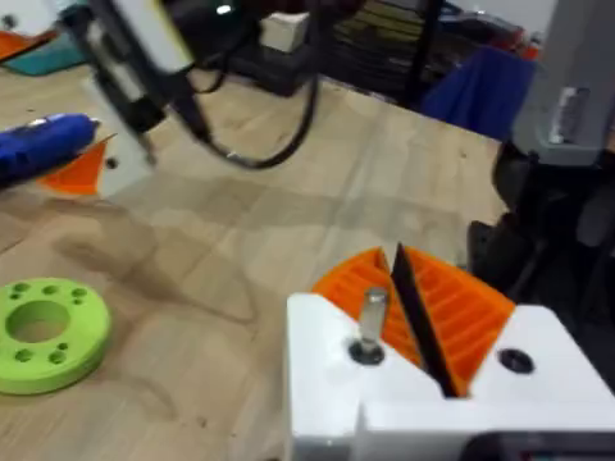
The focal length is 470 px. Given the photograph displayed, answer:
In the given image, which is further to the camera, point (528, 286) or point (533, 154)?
point (528, 286)

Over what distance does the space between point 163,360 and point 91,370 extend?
47mm

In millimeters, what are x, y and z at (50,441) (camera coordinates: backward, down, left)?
(-255, 120, 146)

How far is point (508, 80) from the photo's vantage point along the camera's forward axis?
139.9 centimetres

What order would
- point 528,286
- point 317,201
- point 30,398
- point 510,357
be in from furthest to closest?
point 317,201
point 528,286
point 30,398
point 510,357

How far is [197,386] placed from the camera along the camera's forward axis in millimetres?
311

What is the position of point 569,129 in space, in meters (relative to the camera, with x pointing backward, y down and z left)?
(-0.393, -0.081, -0.211)

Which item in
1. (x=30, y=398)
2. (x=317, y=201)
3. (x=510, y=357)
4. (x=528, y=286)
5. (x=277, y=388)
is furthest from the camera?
(x=317, y=201)

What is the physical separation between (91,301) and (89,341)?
34 millimetres

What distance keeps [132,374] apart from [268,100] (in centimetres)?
59.2

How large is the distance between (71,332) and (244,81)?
0.624m

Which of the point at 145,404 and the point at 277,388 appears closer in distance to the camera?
the point at 145,404

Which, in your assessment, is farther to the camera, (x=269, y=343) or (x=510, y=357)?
(x=269, y=343)

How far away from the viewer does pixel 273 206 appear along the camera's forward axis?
52.4 cm

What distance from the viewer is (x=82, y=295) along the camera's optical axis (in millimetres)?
321

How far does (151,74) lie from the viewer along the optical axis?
25.8 centimetres

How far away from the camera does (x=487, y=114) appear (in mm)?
1430

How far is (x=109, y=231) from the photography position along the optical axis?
1.356 ft

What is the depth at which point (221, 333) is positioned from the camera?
0.354m

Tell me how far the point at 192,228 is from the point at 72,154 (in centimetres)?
15.6

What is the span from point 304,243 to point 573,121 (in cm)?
25.6

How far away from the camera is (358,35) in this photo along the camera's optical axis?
5.284 ft

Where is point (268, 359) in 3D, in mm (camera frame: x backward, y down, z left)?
(-347, 96, 30)
